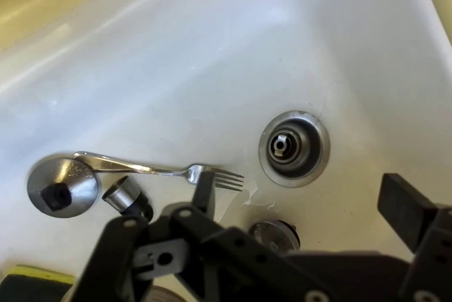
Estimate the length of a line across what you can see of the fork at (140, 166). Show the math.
Actual span: about 21.1 cm
Opposite edges: (73, 157), (242, 180)
Span in pixels = sqrt((242 - 73)^2 + (180 - 157)^2) = 171 px
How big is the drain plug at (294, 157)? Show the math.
Actual span: about 11.1 cm
Opposite edges: (294, 110), (294, 186)
Span in pixels = 186 - 110 = 76 px
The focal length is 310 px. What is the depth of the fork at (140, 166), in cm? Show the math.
Distance from the camera = focal length * actual span / span in pixels = 310 * 21.1 / 171 = 38.3 cm
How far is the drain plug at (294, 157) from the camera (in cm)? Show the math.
Distance from the camera = focal length * actual span / span in pixels = 310 * 11.1 / 76 = 45.3 cm
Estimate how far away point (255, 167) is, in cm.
43.4
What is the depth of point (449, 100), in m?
0.328
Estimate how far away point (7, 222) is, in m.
0.361
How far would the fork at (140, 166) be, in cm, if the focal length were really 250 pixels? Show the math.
Distance from the camera = focal length * actual span / span in pixels = 250 * 21.1 / 171 = 30.8 cm
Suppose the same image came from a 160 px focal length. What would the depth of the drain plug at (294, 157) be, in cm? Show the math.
Distance from the camera = focal length * actual span / span in pixels = 160 * 11.1 / 76 = 23.4 cm
